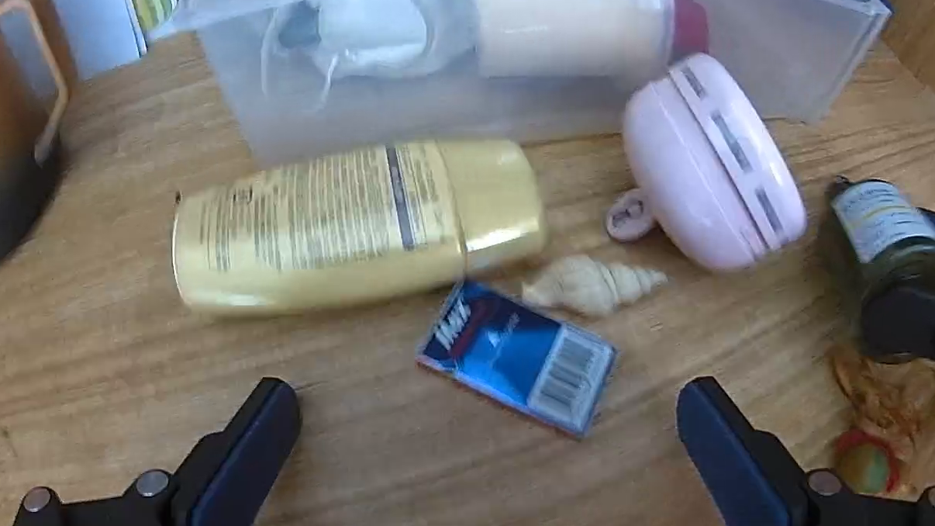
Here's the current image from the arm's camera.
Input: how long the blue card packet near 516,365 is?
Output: Approximately 4.7 cm
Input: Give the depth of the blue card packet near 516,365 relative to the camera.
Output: Approximately 11.7 cm
